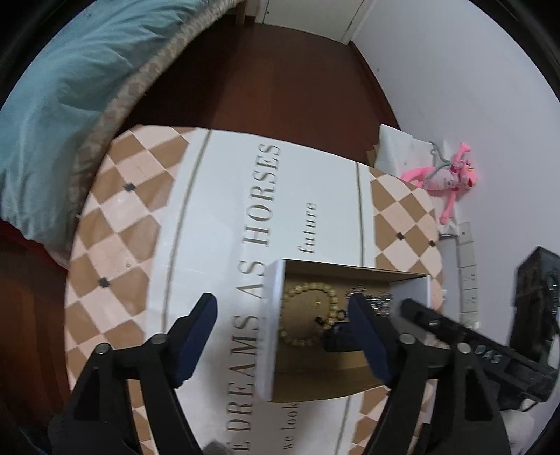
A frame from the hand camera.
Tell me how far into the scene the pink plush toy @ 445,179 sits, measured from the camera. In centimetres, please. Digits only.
62.3
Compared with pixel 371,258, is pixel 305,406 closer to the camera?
yep
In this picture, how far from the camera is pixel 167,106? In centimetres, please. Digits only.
76.8
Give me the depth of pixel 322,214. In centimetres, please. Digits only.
27.2
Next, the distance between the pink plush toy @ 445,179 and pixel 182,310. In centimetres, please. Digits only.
89.9
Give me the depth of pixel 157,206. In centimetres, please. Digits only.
22.2
